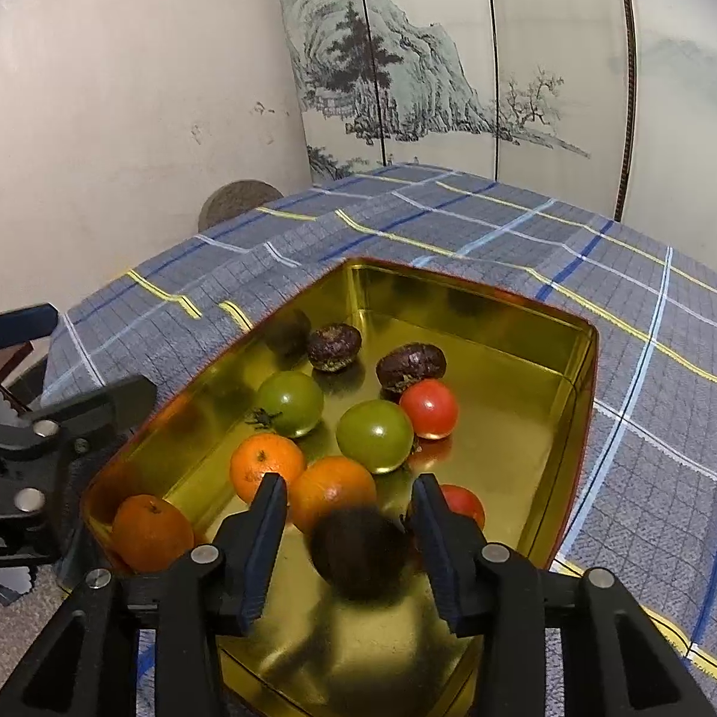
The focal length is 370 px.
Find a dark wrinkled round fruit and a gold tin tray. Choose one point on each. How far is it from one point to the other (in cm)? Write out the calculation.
Dark wrinkled round fruit: at (332, 345), depth ≈ 22.6 cm
Gold tin tray: at (362, 681), depth ≈ 11.5 cm
Difference across the image ≈ 14.6 cm
Depth difference = 22.6 − 11.5 = 11.1 cm
Total distance = √(difference across the image² + depth difference²) = √(14.6² + 11.1²) = 18.3 cm
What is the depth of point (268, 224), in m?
0.46
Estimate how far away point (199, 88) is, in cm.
109.7
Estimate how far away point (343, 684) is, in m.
0.12
